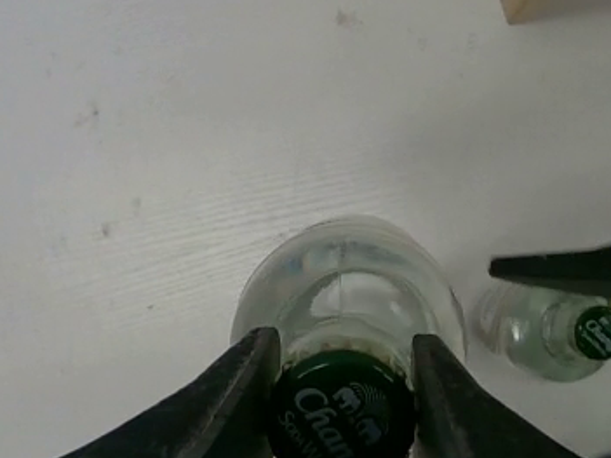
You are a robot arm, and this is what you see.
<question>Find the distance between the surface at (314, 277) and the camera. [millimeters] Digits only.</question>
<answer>167</answer>
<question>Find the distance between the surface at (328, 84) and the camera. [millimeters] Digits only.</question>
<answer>510</answer>
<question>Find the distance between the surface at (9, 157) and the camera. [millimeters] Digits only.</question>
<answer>512</answer>
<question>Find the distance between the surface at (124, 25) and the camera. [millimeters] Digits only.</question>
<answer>521</answer>
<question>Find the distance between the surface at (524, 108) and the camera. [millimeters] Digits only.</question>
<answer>502</answer>
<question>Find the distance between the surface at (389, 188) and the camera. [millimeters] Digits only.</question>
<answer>499</answer>
